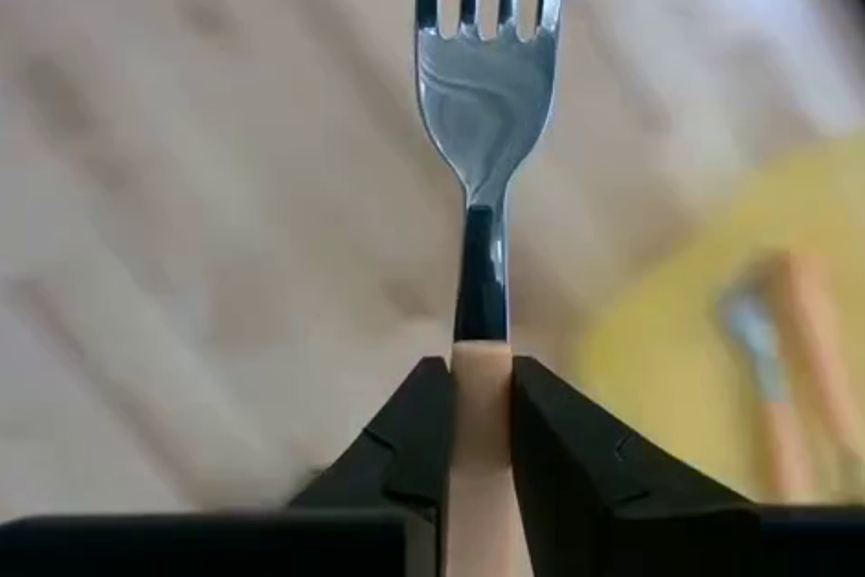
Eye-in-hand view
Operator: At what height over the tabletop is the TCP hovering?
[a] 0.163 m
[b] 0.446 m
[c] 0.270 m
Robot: a
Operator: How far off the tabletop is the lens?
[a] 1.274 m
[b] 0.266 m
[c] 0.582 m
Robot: b
